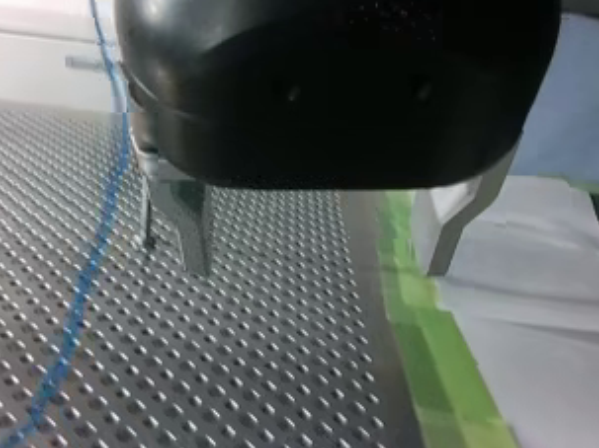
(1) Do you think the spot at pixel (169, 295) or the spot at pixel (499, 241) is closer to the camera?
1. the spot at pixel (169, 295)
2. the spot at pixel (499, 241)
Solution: 1
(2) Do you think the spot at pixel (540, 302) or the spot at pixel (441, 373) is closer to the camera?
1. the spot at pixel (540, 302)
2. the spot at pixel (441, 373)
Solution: 2
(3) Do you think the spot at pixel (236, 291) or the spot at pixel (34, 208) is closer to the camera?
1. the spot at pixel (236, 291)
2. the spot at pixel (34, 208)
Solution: 1
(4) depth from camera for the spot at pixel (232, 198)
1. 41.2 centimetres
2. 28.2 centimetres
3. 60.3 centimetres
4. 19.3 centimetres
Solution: 3
